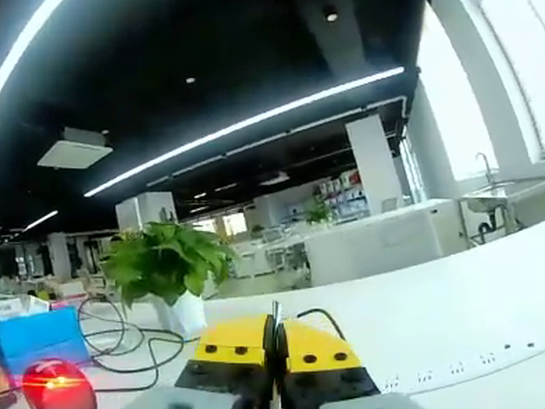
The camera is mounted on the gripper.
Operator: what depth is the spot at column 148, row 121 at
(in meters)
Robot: 3.53 meters
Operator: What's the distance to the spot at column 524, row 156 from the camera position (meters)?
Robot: 1.37 meters
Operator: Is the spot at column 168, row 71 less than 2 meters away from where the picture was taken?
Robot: no
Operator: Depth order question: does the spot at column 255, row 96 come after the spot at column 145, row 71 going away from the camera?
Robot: yes
